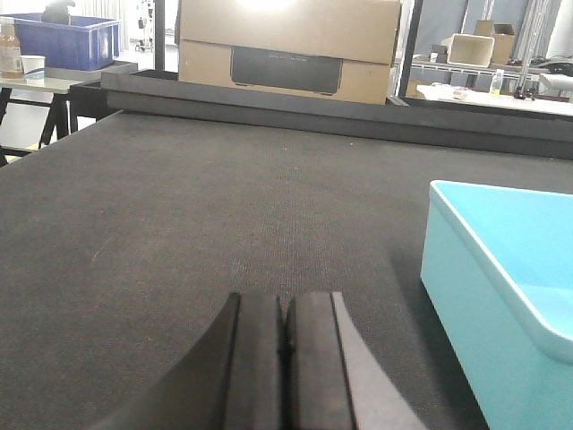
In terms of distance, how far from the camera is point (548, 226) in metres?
0.432

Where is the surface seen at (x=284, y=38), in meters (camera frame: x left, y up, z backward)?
(-0.018, 0.341, -0.963)

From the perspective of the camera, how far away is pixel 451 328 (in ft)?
1.163

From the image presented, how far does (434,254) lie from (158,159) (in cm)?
47.7

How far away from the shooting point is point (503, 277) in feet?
0.863

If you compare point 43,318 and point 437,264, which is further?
point 437,264

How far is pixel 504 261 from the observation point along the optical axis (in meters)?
0.459

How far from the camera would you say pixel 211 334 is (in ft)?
0.296

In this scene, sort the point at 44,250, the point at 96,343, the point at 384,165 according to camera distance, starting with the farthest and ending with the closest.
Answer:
the point at 384,165 > the point at 44,250 > the point at 96,343

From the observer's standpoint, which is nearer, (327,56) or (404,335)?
(404,335)

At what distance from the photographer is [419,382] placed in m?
0.320

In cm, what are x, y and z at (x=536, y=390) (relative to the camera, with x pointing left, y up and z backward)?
(-13.6, -10.1, -23.2)

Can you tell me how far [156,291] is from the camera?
0.388 m

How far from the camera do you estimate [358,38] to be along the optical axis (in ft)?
3.113

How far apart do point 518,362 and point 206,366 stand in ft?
0.755

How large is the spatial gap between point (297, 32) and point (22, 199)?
0.651 meters

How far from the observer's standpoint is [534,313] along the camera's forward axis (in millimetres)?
228

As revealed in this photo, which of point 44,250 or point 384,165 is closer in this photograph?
point 44,250

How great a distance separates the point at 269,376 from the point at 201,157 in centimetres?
69.8

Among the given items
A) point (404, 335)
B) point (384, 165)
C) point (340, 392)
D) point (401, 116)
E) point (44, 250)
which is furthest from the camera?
point (401, 116)

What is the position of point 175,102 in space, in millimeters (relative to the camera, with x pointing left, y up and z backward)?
(222, 208, -985)

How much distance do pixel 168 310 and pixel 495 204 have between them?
325 mm

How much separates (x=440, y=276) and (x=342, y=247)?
0.131 metres
